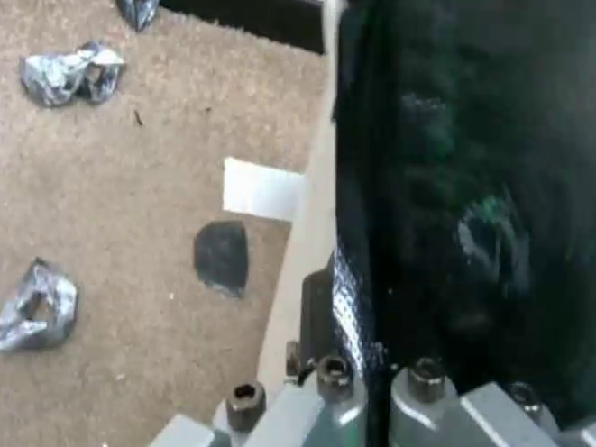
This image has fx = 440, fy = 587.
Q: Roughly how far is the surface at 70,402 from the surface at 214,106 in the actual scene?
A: 10.5 in.
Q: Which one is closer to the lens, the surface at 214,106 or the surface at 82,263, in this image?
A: The surface at 82,263.
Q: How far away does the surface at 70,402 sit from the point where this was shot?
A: 13.0 in.
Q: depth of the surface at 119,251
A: 15.3 in.
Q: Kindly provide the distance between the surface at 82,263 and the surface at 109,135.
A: 4.2 in.
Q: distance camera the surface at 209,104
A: 19.3 in.
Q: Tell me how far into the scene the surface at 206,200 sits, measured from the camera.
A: 17.2 in.
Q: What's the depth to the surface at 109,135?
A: 17.1 in.
